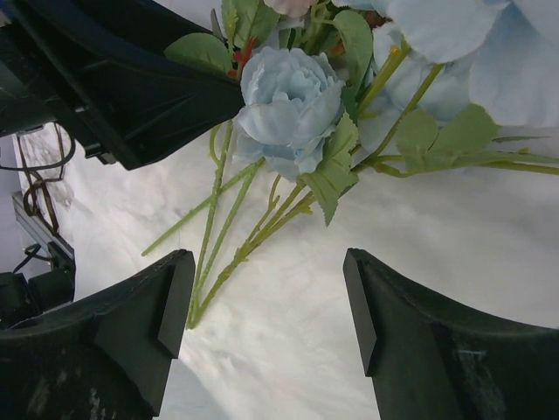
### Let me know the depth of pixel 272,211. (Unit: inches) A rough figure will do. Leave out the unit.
11

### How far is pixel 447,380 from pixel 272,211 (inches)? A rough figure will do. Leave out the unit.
8

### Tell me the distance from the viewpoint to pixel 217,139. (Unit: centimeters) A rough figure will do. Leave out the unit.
29

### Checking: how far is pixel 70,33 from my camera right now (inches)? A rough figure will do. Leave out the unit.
5

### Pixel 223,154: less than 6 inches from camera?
No.

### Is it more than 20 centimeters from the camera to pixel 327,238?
Yes.

